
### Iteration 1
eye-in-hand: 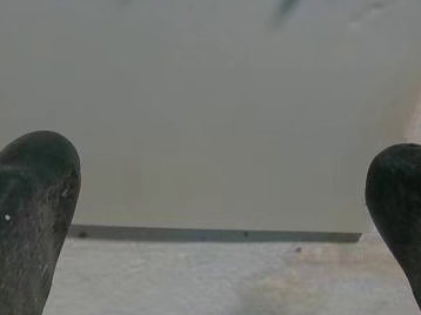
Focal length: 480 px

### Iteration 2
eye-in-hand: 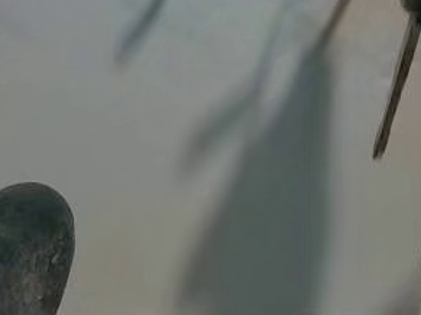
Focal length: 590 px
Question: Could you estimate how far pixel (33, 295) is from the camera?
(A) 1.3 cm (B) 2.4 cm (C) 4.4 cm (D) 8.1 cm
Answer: D

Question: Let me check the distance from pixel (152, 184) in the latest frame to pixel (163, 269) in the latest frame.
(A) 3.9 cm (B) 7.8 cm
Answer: A

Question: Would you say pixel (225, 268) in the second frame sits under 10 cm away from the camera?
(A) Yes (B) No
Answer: B

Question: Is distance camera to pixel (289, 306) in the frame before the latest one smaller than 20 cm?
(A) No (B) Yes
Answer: A

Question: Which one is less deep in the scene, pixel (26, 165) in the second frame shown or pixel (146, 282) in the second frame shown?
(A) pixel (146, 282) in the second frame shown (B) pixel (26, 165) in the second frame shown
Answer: B

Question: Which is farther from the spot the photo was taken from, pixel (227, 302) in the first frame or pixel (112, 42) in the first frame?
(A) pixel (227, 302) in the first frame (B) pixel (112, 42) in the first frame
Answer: A

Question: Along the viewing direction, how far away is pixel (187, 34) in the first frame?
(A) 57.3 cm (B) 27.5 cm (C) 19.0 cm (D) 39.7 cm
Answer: C

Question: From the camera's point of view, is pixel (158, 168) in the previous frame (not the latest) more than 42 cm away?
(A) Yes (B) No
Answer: B

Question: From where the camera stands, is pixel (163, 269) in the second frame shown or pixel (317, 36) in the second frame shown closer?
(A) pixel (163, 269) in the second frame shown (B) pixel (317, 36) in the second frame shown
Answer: B

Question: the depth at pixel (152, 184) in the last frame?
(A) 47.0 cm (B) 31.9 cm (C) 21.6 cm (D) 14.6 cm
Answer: C

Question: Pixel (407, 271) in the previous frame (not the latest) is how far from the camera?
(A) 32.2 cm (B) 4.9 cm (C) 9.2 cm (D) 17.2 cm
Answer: C

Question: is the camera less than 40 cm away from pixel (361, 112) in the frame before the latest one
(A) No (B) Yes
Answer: B

